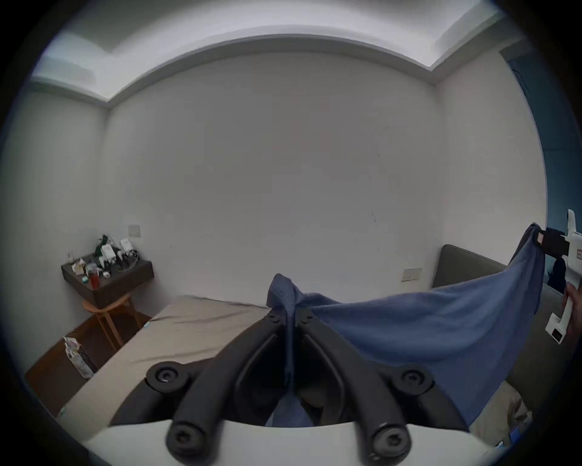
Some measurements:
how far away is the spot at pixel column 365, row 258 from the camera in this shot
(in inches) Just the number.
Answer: 40.5
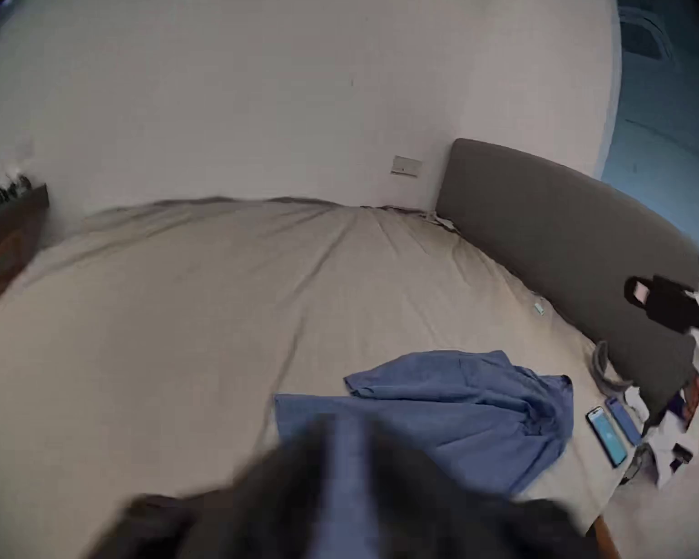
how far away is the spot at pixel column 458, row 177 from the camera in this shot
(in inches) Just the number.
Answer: 49.9
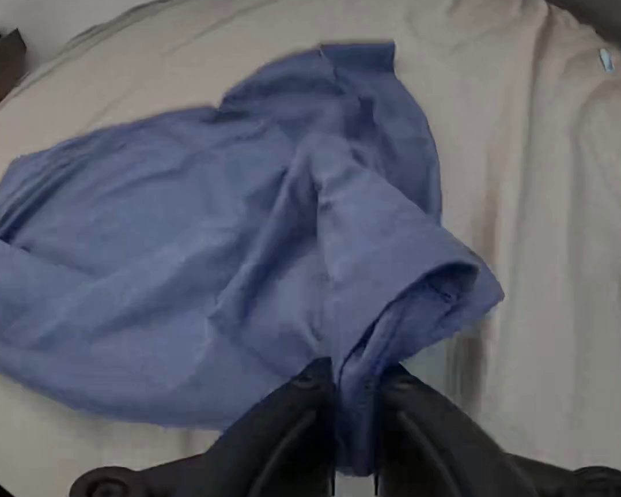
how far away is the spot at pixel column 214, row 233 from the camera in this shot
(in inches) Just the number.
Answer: 8.9
